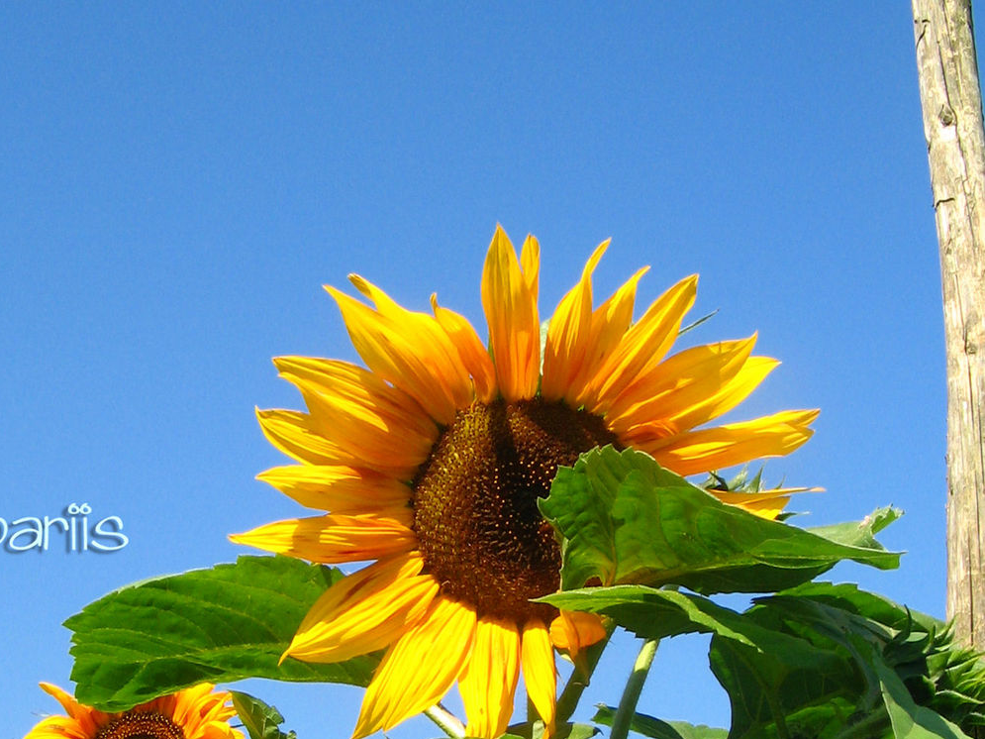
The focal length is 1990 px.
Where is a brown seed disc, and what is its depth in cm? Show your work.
Location: (500, 504)
Edges: (470, 602), (530, 400)
Apparent size = sqrt((530 - 470)^2 + (602 - 400)^2) = 211 px
Real size ≈ 10.4 cm
Depth = focal length * real size / apparent size = 1990 * 10.4 / 211 = 98.1 cm
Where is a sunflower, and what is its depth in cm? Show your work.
Location: (486, 473)
Edges: (290, 647), (696, 285)
Apparent size = sqrt((696 - 290)^2 + (647 - 285)^2) = 544 px
Real size ≈ 26.7 cm
Depth = focal length * real size / apparent size = 1990 * 26.7 / 544 = 97.7 cm
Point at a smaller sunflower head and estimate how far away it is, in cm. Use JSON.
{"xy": [147, 731], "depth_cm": 150.1}
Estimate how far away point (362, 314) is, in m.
0.963
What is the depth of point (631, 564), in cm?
92.4
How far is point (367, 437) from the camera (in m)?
0.992
